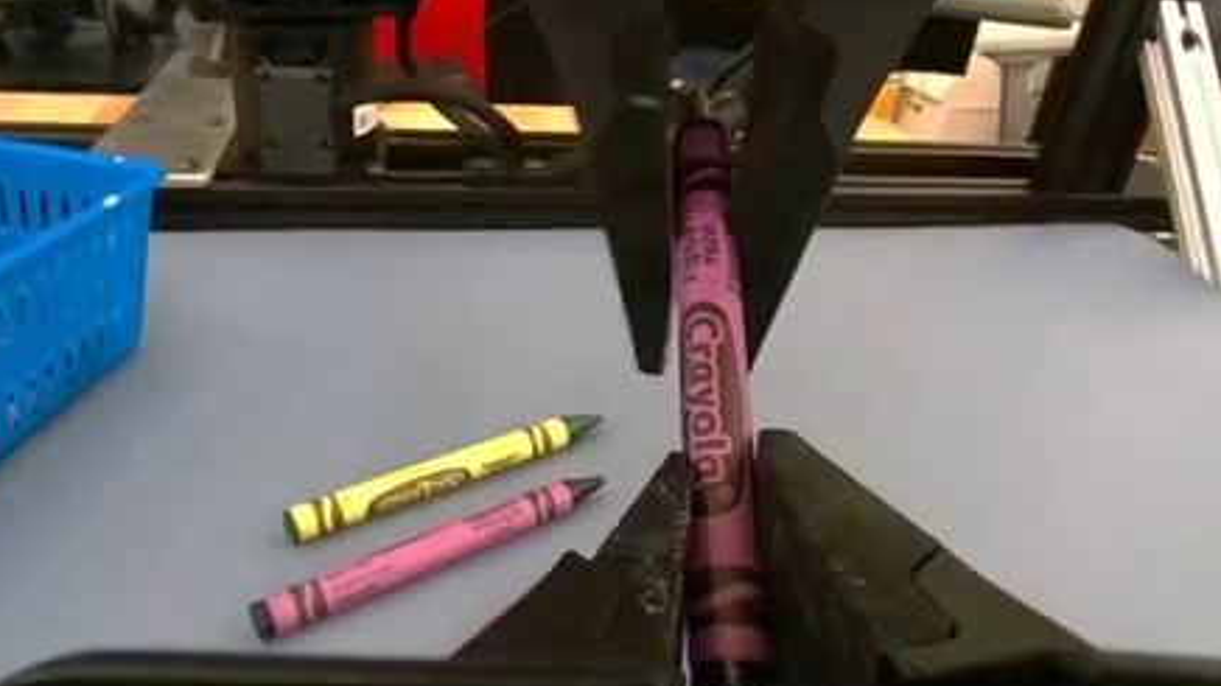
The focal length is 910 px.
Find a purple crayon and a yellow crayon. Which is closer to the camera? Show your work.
Purple crayon: pixel (393, 567), depth: about 20.4 cm
Yellow crayon: pixel (474, 463), depth: about 23.8 cm
Comparison: 20.4 < 23.8
Answer: purple crayon
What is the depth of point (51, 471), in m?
0.229
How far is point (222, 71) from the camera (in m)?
0.445
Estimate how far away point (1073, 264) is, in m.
0.389
